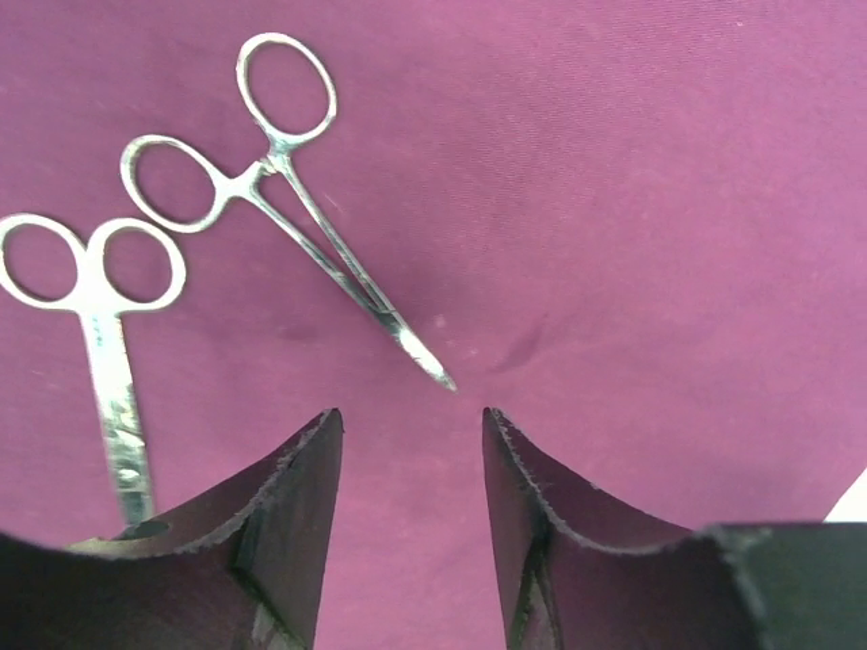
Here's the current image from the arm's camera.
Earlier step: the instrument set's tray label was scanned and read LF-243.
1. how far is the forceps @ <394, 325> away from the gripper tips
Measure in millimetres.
39 mm
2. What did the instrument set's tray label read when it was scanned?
The tray label read LF-243.
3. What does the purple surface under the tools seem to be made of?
Fabric
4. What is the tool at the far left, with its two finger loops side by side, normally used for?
Cutting
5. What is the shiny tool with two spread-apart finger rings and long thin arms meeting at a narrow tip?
Forceps (a hemostat clamp)
